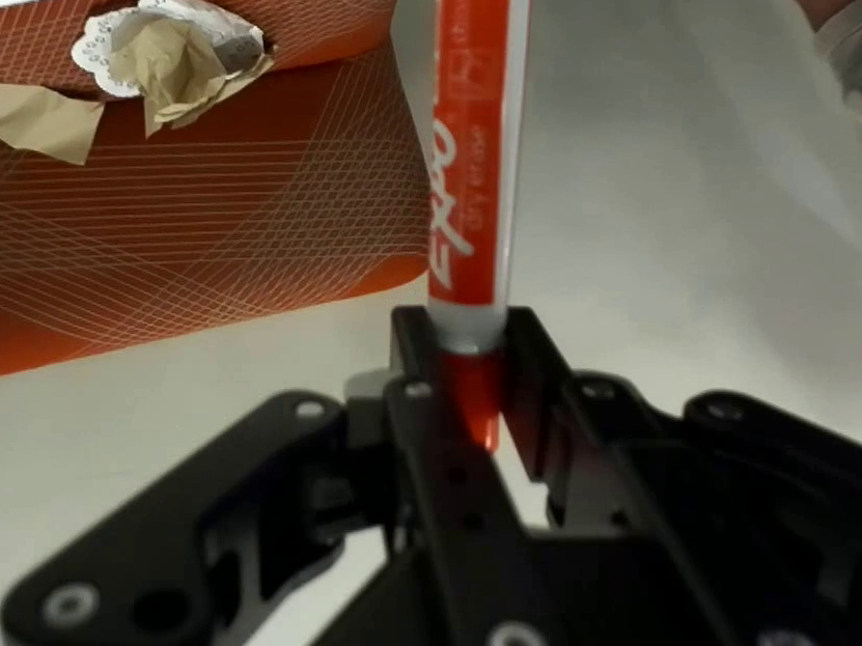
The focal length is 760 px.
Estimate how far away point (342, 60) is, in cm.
120.2
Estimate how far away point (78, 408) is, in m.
1.203
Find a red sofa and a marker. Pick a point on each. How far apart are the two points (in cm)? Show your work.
Red sofa: at (66, 231), depth ≈ 110.2 cm
Marker: at (477, 139), depth ≈ 14.6 cm
Difference across the image ≈ 40.2 cm
Depth difference = 110.2 − 14.6 = 95.6 cm
Distance = √(difference across the image² + depth difference²) = √(40.2² + 95.6²) = 103.7 cm
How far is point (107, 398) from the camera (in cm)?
120.7
